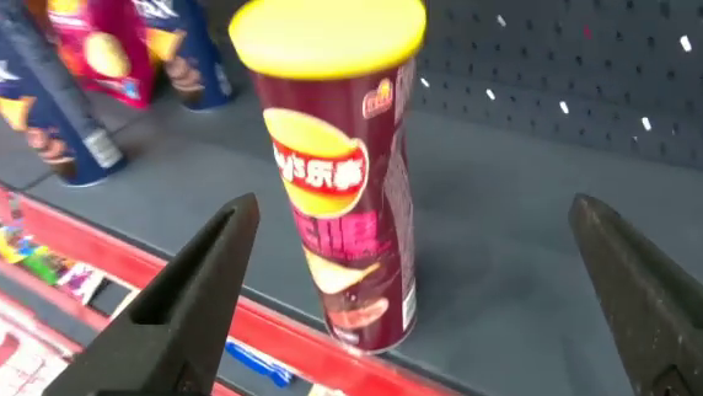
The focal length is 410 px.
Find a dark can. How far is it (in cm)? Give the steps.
Position in the image: (181, 43)
Opposite edges: (159, 60), (212, 39)
Size in the image = √((212 − 159)² + (60 − 39)²) = 57 px
Real size ≈ 6.2 cm
Depth = focal length × real size / size in the image = 410 × 6.2 / 57 = 44.6 cm
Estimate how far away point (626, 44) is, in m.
0.343
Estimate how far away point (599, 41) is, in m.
0.351
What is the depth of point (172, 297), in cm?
8.6
